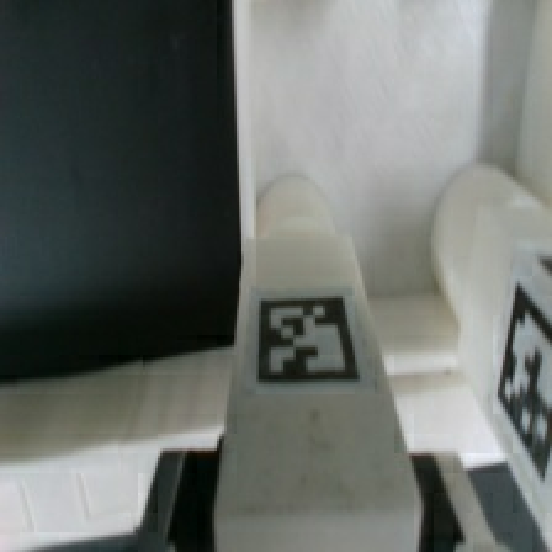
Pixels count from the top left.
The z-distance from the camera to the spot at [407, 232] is 0.146 m.
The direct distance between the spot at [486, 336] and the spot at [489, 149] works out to 0.047 m.
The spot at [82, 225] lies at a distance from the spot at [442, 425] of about 0.133 m.
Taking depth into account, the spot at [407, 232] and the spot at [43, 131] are 0.131 m apart.
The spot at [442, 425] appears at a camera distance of 0.132 m.
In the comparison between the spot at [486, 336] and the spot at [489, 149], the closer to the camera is the spot at [486, 336].
